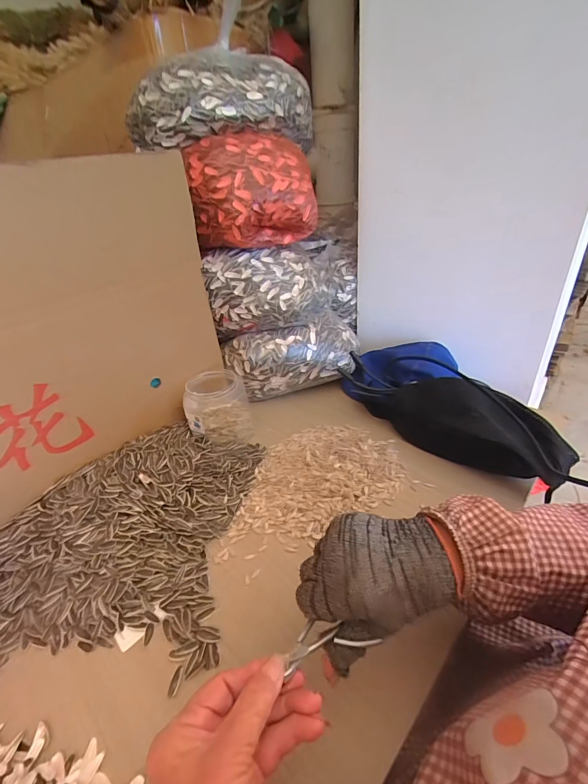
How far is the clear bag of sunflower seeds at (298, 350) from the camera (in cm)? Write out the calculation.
Endpoints: (227, 368), (354, 332)
Real size ~ 25.8 cm
Size in the image = sqrt((354 - 227)**2 + (368 - 332)**2) = 132 px
Focal length ~ 350 px
Distance = focal length * real size / size in the image = 350 * 25.8 / 132 = 68.4 cm
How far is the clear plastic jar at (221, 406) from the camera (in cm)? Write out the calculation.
Endpoints: (218, 370), (218, 441)
Real size ~ 12.4 cm
Size in the image = 441 - 370 = 71 px
Distance = focal length * real size / size in the image = 350 * 12.4 / 71 = 61.1 cm
